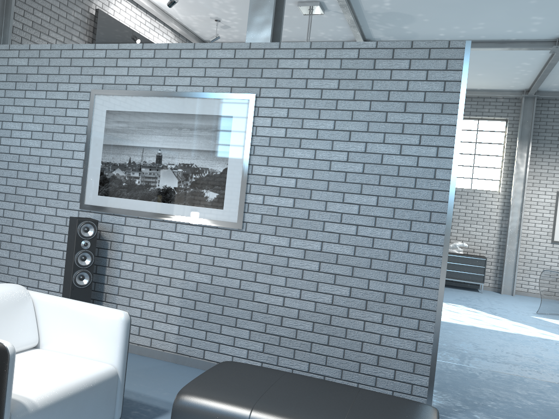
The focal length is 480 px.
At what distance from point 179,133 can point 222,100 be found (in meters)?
0.43

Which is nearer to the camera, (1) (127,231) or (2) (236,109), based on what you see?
(2) (236,109)

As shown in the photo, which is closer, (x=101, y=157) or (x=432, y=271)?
(x=432, y=271)

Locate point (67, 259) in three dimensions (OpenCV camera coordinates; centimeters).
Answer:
(-166, 39, 381)

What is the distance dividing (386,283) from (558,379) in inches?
91.9

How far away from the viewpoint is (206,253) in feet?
12.2

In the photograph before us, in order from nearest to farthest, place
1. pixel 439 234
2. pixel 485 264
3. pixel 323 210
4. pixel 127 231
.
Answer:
1. pixel 439 234
2. pixel 323 210
3. pixel 127 231
4. pixel 485 264

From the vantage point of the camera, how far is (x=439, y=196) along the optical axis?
10.4 feet

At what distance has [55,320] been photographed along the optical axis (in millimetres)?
2729

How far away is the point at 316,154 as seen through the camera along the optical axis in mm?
3447

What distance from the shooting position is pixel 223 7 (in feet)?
22.5

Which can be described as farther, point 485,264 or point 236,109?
point 485,264

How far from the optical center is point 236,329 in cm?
362

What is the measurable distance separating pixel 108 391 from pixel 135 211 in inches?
67.0

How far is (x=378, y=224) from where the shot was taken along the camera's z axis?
330 cm

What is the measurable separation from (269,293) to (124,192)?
146cm

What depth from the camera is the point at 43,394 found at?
7.01ft

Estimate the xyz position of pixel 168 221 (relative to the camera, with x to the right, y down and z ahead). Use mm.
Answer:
(-876, 97, 3820)

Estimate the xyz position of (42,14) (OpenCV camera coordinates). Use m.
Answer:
(-2.65, -2.18, 5.41)

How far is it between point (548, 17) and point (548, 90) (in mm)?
3640

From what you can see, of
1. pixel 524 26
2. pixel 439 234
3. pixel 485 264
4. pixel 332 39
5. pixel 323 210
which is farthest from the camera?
pixel 485 264

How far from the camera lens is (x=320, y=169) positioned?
3437 mm

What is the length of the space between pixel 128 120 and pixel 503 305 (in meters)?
6.89
